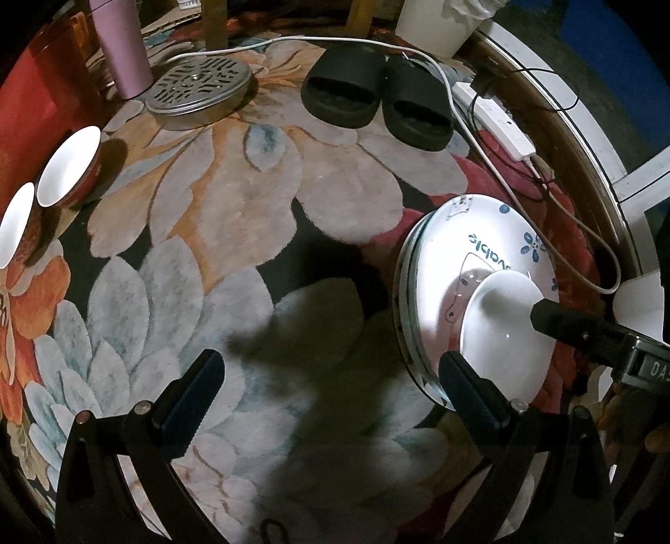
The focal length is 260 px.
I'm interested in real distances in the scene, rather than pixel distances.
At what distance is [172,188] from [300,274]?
159mm

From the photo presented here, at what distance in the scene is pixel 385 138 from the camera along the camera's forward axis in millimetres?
273

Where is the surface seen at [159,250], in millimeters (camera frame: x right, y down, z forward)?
(-156, -25, 193)

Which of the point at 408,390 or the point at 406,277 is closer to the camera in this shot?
the point at 406,277

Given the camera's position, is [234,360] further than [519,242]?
No

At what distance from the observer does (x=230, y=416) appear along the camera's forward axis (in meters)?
0.17

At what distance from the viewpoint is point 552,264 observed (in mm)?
285

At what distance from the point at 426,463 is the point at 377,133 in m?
0.36

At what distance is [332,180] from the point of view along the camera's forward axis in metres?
0.24

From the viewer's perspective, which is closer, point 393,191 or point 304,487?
point 304,487

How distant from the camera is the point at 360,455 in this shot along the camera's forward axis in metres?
0.18

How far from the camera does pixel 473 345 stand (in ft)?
0.59

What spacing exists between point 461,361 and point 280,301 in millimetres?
146

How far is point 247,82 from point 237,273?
23.0cm

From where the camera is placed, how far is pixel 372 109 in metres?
0.26

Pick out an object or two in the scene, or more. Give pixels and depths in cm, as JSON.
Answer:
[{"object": "flowered rug", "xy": [235, 201], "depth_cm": 21.8}]

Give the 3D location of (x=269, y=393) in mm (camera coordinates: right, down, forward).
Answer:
(-50, 90, 184)

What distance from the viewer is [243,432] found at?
0.560 ft
